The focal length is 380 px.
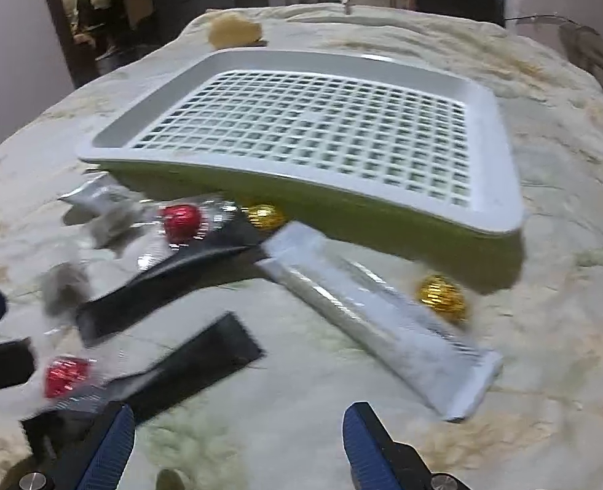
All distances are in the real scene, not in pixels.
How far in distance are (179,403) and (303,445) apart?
0.055 metres

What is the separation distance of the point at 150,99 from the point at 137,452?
0.306 meters

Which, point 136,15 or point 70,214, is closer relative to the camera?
point 70,214

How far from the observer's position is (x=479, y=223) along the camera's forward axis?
18.1 cm

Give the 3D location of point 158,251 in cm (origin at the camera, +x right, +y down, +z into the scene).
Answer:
(-8.1, 0.3, 20.7)

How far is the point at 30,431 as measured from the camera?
0.361 ft

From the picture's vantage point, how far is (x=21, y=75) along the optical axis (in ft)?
3.860

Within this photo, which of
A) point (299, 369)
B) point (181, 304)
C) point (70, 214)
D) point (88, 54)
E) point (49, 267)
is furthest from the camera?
point (88, 54)

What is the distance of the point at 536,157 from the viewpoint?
28.5 centimetres

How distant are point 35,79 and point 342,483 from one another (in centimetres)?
183.1

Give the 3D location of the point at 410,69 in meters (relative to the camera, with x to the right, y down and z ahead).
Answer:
(0.119, -0.185, 0.356)

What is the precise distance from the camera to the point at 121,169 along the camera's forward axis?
244mm

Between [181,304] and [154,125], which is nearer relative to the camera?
[181,304]

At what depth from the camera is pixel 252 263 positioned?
7.88 inches

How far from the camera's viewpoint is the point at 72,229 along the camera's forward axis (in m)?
0.227

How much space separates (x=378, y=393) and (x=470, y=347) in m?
0.050

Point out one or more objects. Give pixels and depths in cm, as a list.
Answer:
- long white bar [379, 322]: 16.9 cm

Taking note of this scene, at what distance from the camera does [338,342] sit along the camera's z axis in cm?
16.6
